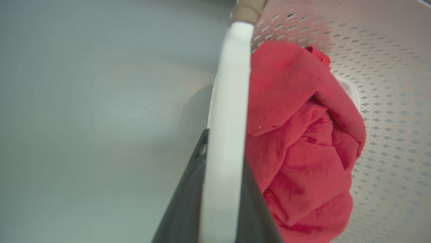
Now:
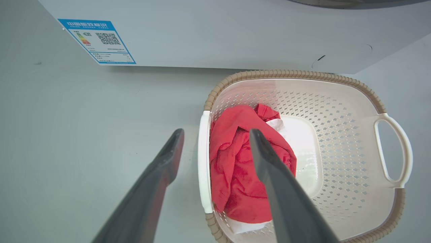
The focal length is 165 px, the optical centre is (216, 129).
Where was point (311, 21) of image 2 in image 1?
out of view
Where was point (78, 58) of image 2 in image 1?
out of view
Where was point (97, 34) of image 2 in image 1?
out of view
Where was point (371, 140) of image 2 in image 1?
out of view
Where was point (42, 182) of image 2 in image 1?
out of view
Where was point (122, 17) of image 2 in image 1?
out of view
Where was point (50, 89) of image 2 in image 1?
out of view
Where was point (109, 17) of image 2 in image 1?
out of view
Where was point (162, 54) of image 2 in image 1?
out of view
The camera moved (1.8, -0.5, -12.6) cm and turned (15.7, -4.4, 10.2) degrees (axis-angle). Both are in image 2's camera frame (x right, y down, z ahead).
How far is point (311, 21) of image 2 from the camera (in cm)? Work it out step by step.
Same point in image 1: out of view, so can't triangulate
Depth ~ 23.2 cm
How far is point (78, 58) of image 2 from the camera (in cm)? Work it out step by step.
Same point in image 1: out of view, so can't triangulate
Depth ~ 33.9 cm
